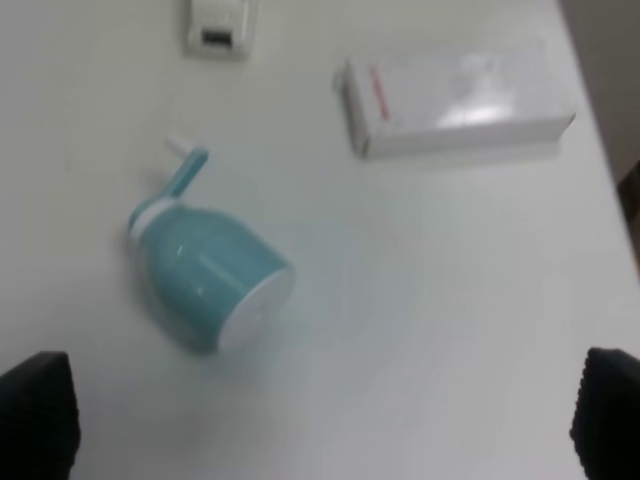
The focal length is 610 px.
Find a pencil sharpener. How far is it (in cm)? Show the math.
Pixel: (204, 271)
Edges: (154, 196), (255, 335)
Apparent span = sqrt((255 - 154)^2 + (335 - 196)^2) = 172 px
Real span ≈ 9.2 cm
Depth = focal length * real span / apparent span = 610 * 9.2 / 172 = 32.6 cm
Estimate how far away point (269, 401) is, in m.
0.357
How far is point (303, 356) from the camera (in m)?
0.371
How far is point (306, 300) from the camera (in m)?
0.389
